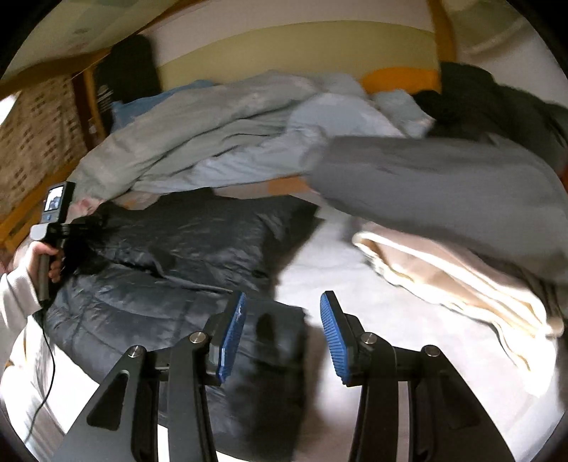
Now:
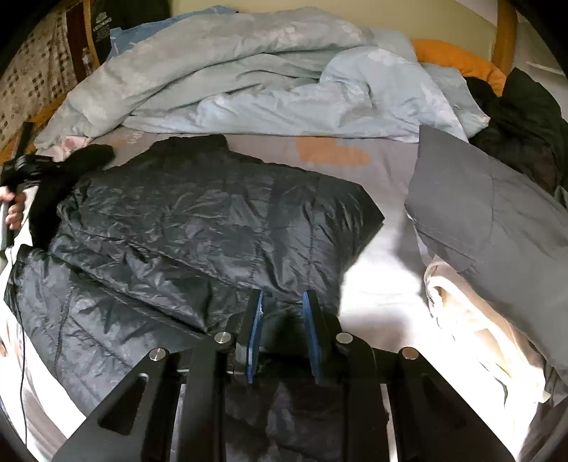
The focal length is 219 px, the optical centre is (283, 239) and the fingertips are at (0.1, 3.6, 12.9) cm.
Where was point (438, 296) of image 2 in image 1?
[373, 252]
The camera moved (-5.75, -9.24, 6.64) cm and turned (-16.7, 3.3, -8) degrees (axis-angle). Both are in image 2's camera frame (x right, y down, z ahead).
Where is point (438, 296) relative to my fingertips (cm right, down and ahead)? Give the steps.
Same point in image 1: (373, 252)
Lens distortion: too large to triangulate
Depth by eye ≈ 16.0 cm
Right of the camera ≈ 14.4 cm
Down from the camera ≈ 5.2 cm
From the fingertips = (right, down, depth) - fingertips = (14.4, 5.2, 16.0) - (0.1, 3.6, 12.9) = (14.3, 1.6, 3.1) cm
Between the fingers? no
